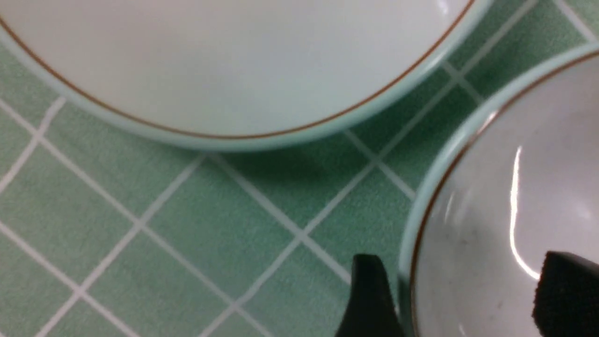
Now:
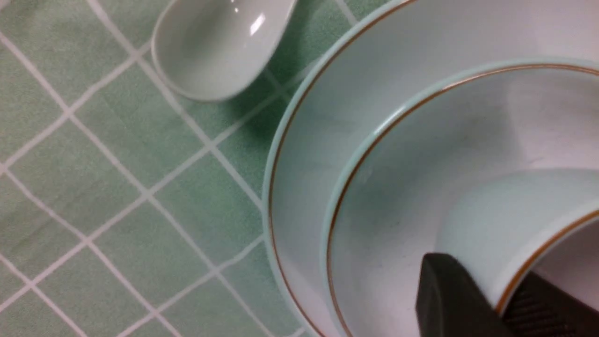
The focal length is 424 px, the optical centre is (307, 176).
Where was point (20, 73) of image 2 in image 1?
out of view
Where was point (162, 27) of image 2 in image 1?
out of view
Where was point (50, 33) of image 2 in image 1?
out of view
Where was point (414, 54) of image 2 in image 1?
out of view
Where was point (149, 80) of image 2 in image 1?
out of view
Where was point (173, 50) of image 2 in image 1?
out of view
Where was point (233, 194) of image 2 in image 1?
out of view
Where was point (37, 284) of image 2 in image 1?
out of view
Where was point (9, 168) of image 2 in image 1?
out of view
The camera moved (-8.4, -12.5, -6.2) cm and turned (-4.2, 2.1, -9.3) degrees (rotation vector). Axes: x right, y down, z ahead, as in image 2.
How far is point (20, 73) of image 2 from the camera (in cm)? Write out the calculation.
Match in image 1: out of view, so can't triangulate
Depth by eye ≈ 18.1 cm
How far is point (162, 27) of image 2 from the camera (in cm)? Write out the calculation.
Match in image 1: out of view, so can't triangulate
Depth by eye ≈ 14.9 cm
